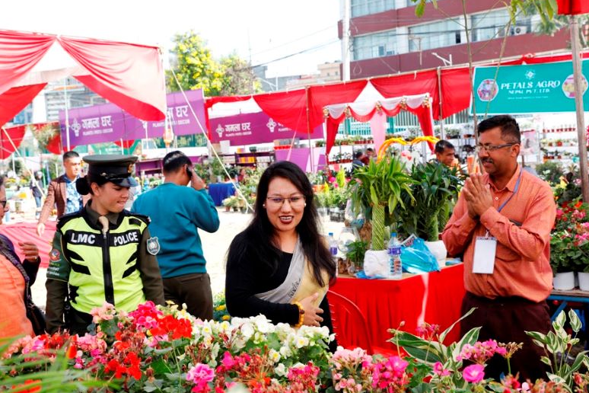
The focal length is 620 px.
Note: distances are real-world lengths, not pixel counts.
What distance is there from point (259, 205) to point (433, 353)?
3.83ft

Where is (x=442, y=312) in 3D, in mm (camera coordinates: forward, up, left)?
(4456, -844, -1077)

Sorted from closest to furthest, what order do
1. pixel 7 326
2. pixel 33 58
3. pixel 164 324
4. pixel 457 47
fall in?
1. pixel 164 324
2. pixel 7 326
3. pixel 33 58
4. pixel 457 47

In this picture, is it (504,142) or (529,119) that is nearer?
(504,142)

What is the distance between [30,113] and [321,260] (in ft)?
208

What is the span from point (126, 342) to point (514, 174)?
204 centimetres

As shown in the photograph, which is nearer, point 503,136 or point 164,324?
point 164,324

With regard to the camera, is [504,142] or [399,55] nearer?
[504,142]

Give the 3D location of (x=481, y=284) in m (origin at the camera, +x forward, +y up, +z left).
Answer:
(2.96, -0.43, -0.90)

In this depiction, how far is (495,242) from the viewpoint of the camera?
2.89 m

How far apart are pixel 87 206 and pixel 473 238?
188 cm

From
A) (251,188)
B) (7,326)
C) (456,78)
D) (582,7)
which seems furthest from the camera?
(251,188)

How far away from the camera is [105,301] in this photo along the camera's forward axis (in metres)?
2.80

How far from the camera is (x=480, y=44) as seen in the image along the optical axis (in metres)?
30.6

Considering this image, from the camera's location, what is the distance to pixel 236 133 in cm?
1713

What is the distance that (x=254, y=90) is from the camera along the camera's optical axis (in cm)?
3490

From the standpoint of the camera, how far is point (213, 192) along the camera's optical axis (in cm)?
1860

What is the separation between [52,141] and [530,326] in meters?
18.3

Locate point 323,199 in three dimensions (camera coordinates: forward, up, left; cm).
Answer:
(1219, -7, -57)

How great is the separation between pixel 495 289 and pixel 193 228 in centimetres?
217

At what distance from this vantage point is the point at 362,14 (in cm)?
3495

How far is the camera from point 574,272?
3.90 m

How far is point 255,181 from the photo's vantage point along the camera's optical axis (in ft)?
54.2
